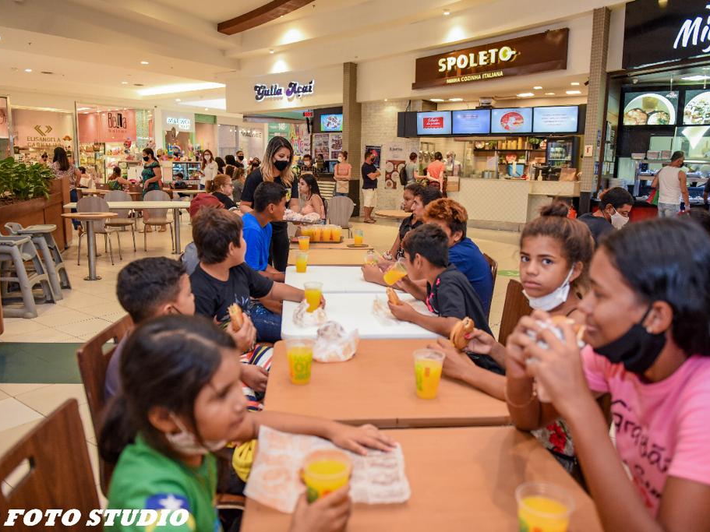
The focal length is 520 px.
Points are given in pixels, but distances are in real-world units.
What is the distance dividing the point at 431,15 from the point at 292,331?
32.0 feet

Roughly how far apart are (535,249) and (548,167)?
31.9 feet

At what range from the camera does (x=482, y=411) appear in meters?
1.53

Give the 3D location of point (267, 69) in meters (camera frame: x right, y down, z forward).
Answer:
(-2.40, -5.39, 14.37)

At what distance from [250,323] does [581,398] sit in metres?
1.40

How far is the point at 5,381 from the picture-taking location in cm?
362

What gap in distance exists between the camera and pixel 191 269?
3.27 m

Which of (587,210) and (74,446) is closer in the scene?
(74,446)

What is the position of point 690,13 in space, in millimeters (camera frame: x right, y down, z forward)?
(4370, -3293, 6824)

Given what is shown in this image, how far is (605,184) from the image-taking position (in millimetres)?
8699

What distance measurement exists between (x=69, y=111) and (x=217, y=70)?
24.8 ft

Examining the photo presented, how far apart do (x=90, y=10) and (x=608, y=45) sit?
9.53 meters

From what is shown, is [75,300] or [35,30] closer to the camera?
[75,300]

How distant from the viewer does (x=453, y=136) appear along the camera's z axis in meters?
11.7

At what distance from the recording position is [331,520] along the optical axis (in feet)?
3.08

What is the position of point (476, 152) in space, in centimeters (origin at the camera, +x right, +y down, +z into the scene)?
(286, -268, 1231)

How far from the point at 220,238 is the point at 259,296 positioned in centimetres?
49

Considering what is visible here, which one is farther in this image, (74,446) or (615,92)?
(615,92)

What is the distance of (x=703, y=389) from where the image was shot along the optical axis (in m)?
0.96

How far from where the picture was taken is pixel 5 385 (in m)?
3.55

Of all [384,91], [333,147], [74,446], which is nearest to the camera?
[74,446]

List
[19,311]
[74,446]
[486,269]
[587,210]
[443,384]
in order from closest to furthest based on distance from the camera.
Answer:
[74,446]
[443,384]
[486,269]
[19,311]
[587,210]

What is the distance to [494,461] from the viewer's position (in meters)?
1.28
